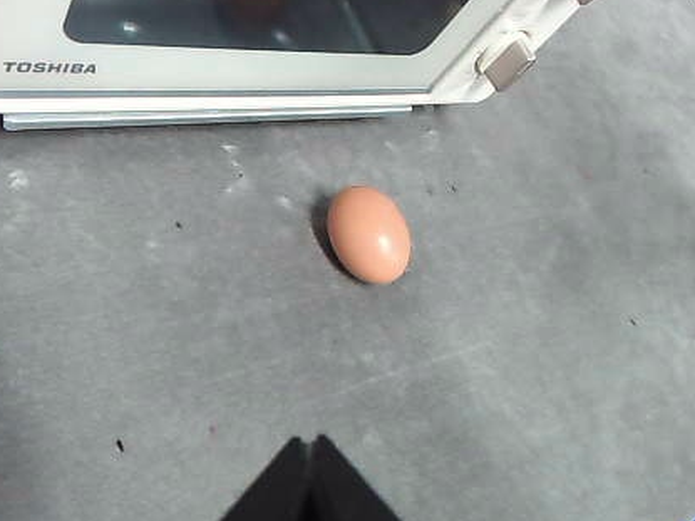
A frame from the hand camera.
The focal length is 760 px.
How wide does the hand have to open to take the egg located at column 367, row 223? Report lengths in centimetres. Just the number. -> 4.5
